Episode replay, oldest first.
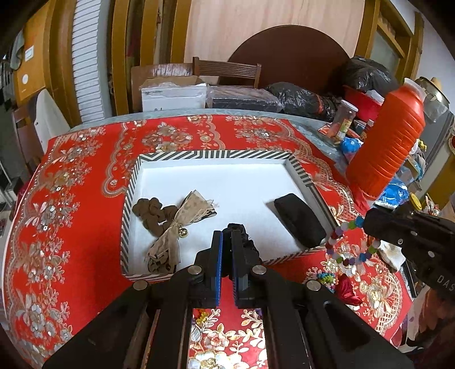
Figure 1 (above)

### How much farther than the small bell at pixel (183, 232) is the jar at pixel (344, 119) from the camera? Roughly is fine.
~230mm.

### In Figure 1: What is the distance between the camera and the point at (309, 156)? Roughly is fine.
~458mm.

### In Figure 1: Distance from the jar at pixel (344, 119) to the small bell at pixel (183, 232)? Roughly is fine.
~600mm.

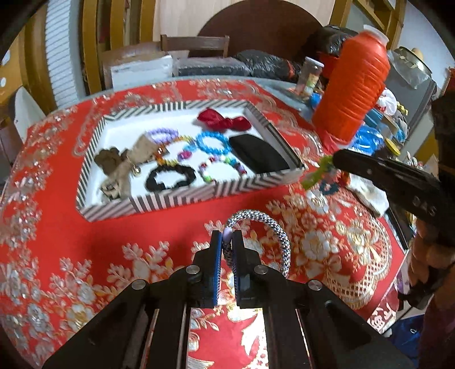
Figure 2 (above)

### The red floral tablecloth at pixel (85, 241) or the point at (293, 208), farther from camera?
The point at (293, 208).

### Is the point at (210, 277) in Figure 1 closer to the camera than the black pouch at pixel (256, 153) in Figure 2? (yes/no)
Yes.

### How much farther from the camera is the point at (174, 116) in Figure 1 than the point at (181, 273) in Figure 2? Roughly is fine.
411mm.

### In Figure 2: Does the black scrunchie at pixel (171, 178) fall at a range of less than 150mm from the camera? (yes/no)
No.

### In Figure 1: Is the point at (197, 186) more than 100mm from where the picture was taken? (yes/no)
Yes.

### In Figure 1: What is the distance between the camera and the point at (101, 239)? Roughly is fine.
~212mm.

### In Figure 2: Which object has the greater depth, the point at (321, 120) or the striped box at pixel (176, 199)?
The point at (321, 120).

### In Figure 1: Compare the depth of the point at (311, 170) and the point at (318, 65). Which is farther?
The point at (318, 65).

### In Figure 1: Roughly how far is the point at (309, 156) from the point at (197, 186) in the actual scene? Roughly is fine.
~336mm.

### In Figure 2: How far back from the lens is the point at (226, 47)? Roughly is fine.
~764mm.

